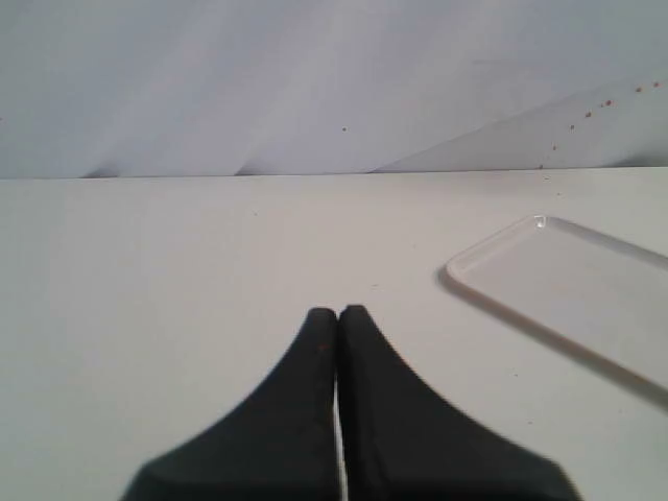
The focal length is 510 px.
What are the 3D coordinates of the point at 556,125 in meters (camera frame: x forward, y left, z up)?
(0.680, -0.295, 0.134)

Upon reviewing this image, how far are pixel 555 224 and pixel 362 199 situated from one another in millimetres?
220

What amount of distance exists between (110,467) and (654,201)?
0.630 metres

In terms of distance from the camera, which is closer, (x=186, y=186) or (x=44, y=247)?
(x=44, y=247)

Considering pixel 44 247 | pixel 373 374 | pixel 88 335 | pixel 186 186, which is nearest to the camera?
pixel 373 374

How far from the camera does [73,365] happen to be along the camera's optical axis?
1.266 ft

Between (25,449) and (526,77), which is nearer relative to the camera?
(25,449)

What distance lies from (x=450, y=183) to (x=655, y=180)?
0.267m

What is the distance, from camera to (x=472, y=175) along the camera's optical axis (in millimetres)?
694

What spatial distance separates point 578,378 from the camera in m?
0.372

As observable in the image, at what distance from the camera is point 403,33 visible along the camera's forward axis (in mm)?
604

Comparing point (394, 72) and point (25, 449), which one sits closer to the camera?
point (25, 449)

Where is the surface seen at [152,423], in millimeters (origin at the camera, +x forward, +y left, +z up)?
(339, 117, -128)

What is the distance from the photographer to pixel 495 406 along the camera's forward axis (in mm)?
350

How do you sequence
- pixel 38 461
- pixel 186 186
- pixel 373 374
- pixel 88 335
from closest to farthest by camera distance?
pixel 373 374
pixel 38 461
pixel 88 335
pixel 186 186

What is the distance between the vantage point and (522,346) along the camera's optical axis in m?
0.402

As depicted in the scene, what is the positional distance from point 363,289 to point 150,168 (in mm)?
373

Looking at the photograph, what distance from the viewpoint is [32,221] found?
58.7 cm

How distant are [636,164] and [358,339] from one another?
0.753 m

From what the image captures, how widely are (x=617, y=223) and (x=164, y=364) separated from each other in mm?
490

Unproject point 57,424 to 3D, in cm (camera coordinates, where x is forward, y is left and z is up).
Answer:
(33.9, 17.9, -12.9)

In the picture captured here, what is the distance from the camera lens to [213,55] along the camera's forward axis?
604 mm

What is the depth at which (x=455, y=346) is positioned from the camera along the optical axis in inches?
15.84
